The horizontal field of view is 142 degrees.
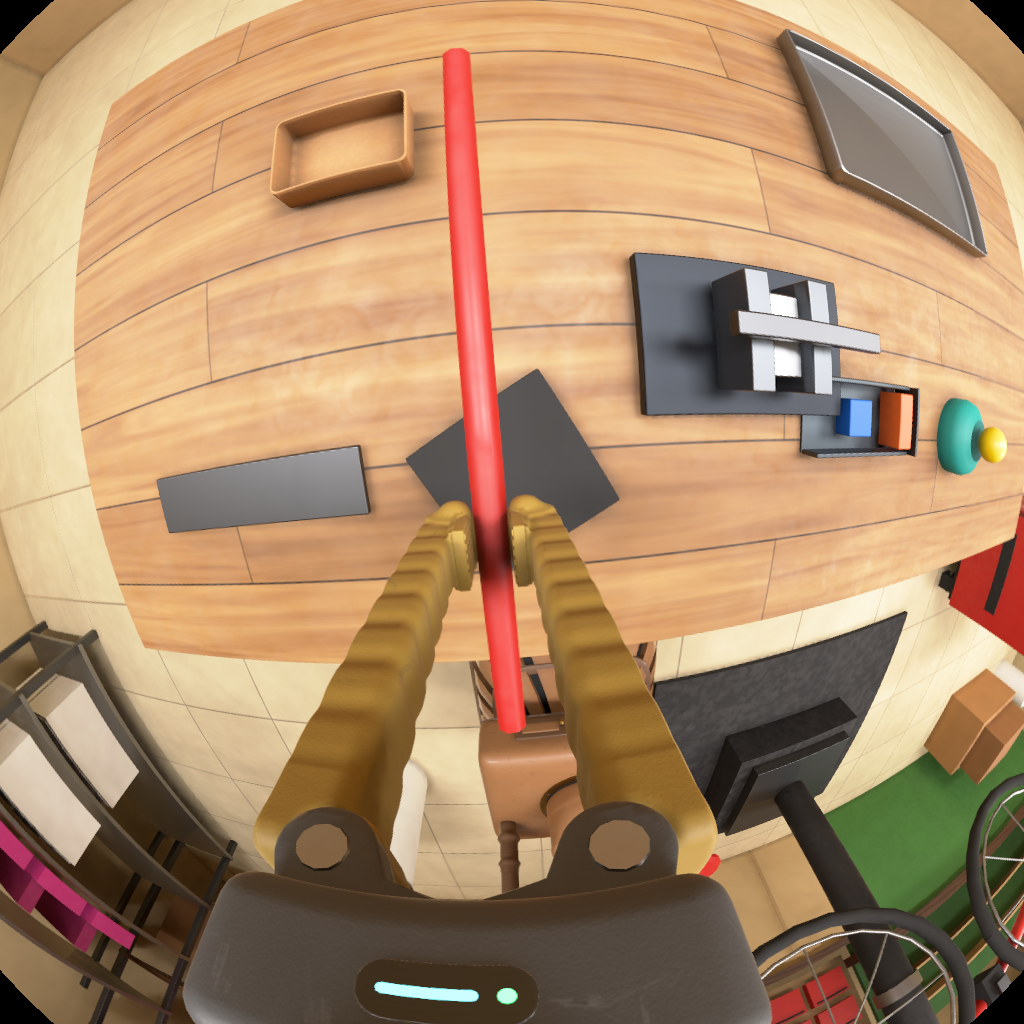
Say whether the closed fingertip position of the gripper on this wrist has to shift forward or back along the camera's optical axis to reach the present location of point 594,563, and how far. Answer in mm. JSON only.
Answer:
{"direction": "forward", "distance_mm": 195}

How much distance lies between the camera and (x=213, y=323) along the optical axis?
33.8cm

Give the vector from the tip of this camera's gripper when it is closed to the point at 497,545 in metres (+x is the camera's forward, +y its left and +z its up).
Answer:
(-0.011, -0.003, -0.005)

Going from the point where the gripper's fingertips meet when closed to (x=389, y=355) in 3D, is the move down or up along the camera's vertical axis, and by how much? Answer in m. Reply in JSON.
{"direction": "up", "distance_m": 0.162}

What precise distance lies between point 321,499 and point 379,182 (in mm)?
327

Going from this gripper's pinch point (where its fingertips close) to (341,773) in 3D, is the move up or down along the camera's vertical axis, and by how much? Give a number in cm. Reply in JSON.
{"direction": "down", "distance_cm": 3.7}

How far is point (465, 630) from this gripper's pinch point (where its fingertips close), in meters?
0.249

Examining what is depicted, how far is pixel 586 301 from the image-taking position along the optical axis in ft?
1.156

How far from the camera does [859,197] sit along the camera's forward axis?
0.297 m

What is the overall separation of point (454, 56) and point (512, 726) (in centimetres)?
45.3

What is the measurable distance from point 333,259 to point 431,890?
3.503 m

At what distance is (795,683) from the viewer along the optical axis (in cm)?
152.9

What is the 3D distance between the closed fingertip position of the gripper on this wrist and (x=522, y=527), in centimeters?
4.2

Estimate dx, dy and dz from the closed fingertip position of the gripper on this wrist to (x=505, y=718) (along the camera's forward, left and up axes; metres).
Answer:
(0.016, -0.007, -0.122)

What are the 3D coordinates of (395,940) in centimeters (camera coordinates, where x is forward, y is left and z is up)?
(2.7, 1.3, -4.8)

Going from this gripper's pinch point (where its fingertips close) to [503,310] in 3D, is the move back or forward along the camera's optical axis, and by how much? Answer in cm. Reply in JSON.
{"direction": "forward", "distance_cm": 12.0}

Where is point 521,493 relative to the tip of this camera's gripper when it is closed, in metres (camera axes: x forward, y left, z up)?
(0.159, -0.020, 0.031)

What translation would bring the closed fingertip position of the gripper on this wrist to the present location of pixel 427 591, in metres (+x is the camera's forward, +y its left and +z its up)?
(-0.087, 0.019, -0.015)

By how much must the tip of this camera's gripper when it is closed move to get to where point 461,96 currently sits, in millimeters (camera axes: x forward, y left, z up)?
(-73, 20, 266)

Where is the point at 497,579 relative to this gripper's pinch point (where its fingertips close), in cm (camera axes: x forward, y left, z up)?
(-0.7, -0.3, -2.4)
